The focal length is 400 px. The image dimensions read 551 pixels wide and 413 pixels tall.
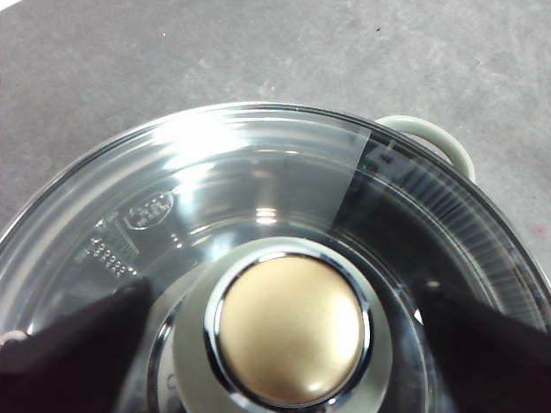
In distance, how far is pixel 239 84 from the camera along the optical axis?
39.0 centimetres

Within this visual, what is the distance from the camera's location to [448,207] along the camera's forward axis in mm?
202

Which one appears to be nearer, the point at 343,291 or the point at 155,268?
the point at 343,291

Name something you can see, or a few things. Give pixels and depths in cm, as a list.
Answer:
- knob (289, 330): 11.2 cm

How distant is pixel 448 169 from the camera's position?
7.83 inches

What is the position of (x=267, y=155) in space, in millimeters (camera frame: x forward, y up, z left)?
(217, 28, 4)

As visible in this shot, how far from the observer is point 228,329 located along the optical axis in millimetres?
111

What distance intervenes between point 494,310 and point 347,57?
0.36 metres

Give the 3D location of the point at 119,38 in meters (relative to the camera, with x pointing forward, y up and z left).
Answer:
(0.406, 0.169, 0.156)

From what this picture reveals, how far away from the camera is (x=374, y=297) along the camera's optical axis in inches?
5.08

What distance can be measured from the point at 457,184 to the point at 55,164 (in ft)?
1.02

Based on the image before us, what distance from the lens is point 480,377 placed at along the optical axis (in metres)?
0.10

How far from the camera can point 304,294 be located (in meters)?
0.12

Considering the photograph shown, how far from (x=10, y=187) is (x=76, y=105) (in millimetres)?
91

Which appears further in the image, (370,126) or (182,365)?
(370,126)

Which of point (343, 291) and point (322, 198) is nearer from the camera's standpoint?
point (343, 291)

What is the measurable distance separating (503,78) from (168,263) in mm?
392

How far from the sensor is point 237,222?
0.748ft
